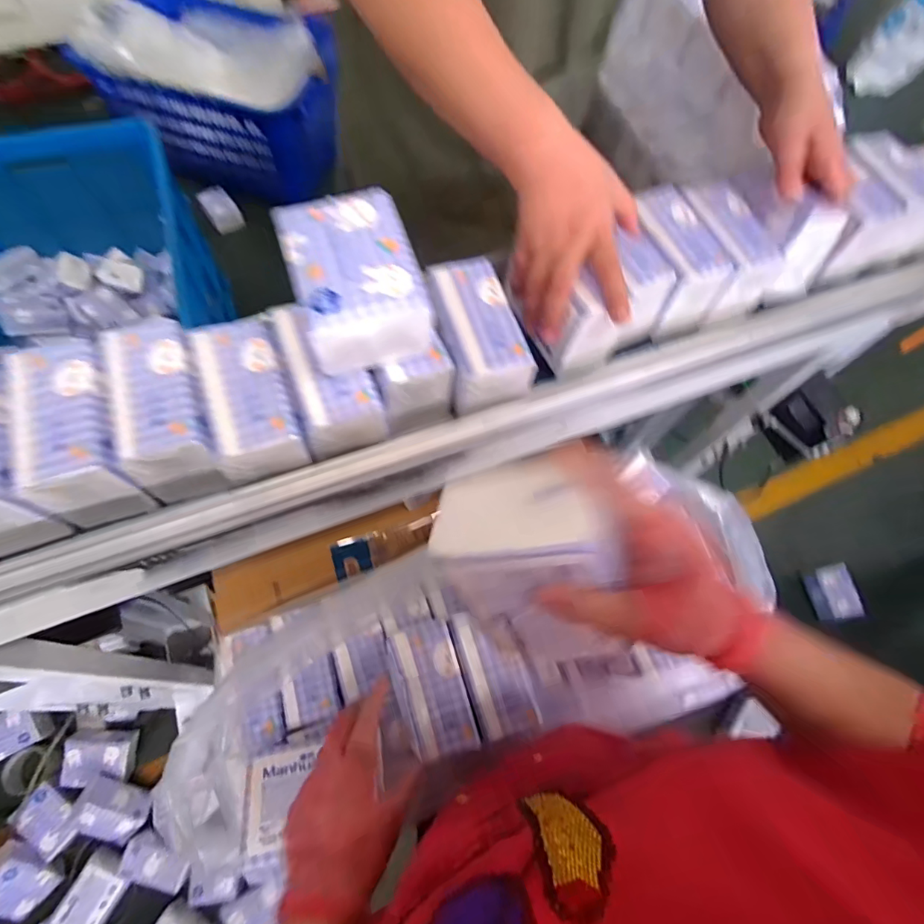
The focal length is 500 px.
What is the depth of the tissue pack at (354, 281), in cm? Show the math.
Endpoints: (331, 197), (381, 364)
True span ≈ 13.7 cm
Span in pixels = √((381 − 331)² + (364 − 197)²) = 174 px
Distance from the camera = focal length × true span ÷ span in pixels = 500 × 13.7 ÷ 174 = 39.4 cm
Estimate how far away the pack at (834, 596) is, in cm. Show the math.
Endpoints: (822, 567), (844, 621)
True span ≈ 15.4 cm
Span in pixels = √((844 − 822)² + (621 − 567)²) = 58 px
Distance from the camera = focal length × true span ÷ span in pixels = 500 × 15.4 ÷ 58 = 132.8 cm
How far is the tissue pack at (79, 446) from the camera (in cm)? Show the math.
Endpoints: (24, 348), (96, 527)
True span ≈ 15.6 cm
Span in pixels = √((96 − 24)² + (527 − 348)²) = 193 px
Distance from the camera = focal length × true span ÷ span in pixels = 500 × 15.6 ÷ 193 = 40.4 cm
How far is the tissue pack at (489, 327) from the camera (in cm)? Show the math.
Endpoints: (469, 259), (500, 402)
True span ≈ 13.6 cm
Span in pixels = √((500 − 469)² + (402 − 259)²) = 146 px
Distance from the camera = focal length × true span ÷ span in pixels = 500 × 13.6 ÷ 146 = 46.6 cm
